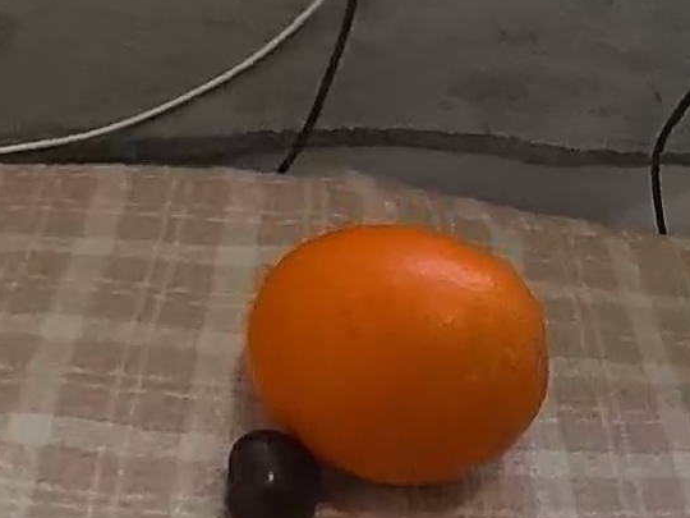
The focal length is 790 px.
**Question:** Using column numbers that increase to the right, is the column of the dark plum the bigger number compared with the large orange located at (395, 351)?
**Answer:** no

**Question:** If the large orange located at (395, 351) tows the dark plum behind it, which way is the pair heading in the image, right or left?
**Answer:** right

**Question:** If I'm setting the large orange located at (395, 351) down, will it need more room than the dark plum?
**Answer:** yes

**Question:** For the sentence 'the dark plum is ___ than the large orange located at (395, 351)', which word would give a wrong statement, bigger or smaller?
**Answer:** bigger

